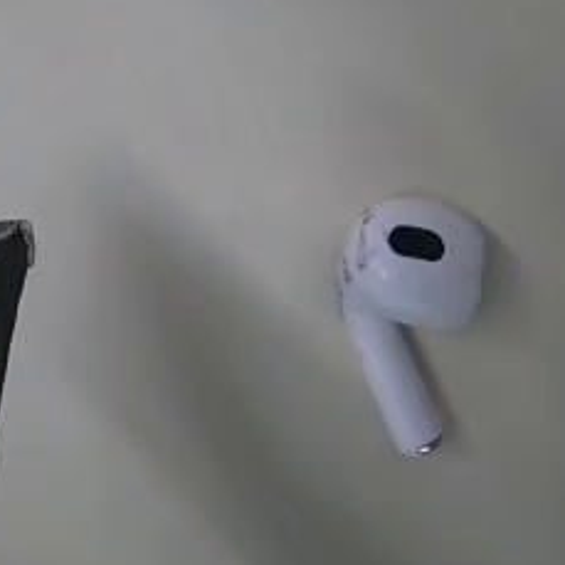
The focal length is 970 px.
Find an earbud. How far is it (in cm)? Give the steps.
Location: (413, 262)
Edges: (379, 405), (430, 201)
Size in the image = √((430 − 379)² + (405 − 201)²) = 210 px
Physical size ≈ 2.5 cm
Distance = focal length × physical size ÷ size in the image = 970 × 2.5 ÷ 210 = 11.5 cm
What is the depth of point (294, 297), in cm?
11.8
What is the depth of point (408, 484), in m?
0.12
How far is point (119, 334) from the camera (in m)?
0.12
